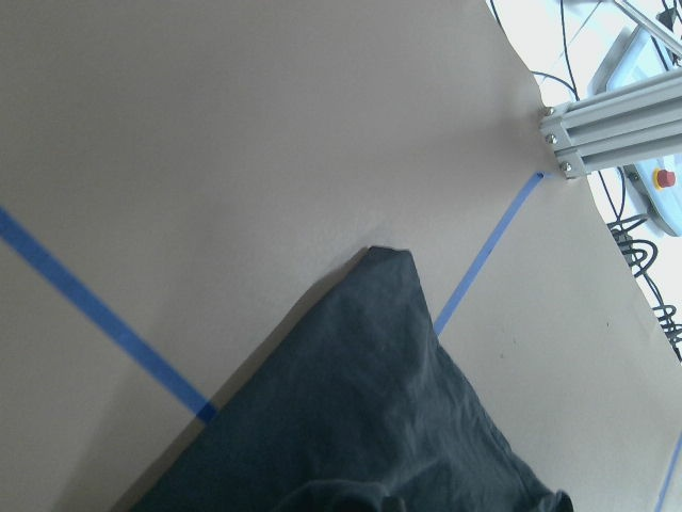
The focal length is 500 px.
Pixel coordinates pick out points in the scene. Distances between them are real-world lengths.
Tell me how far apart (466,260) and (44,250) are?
0.295m

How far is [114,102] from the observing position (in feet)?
0.853

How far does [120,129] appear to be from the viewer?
26.1cm

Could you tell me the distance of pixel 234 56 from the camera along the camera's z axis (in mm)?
300

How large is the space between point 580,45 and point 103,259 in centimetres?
73.8

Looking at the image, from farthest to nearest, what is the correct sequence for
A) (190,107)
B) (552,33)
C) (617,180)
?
(617,180)
(552,33)
(190,107)

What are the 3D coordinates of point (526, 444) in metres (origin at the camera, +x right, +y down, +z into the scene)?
(0.161, 0.161, 0.431)

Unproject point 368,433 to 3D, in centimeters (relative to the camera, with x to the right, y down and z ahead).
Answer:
(1.7, 11.4, 32.4)

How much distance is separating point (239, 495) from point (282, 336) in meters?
0.091

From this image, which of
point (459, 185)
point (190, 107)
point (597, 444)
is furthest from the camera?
point (597, 444)

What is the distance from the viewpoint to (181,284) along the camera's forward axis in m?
0.273

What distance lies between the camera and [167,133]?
27.4 cm

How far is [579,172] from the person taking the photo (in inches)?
18.56

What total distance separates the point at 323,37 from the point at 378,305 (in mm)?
188

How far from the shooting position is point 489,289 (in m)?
0.418

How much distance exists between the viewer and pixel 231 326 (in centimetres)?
28.8

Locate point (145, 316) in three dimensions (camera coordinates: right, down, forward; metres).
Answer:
(-0.103, 0.030, 0.261)

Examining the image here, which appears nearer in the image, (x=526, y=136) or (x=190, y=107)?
(x=190, y=107)

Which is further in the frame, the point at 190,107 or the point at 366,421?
the point at 366,421

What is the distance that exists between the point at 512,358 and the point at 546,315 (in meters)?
0.064

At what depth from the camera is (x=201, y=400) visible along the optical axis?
0.902 feet

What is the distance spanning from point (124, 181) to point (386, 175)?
0.589 ft

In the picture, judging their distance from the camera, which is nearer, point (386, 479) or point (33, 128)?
point (33, 128)
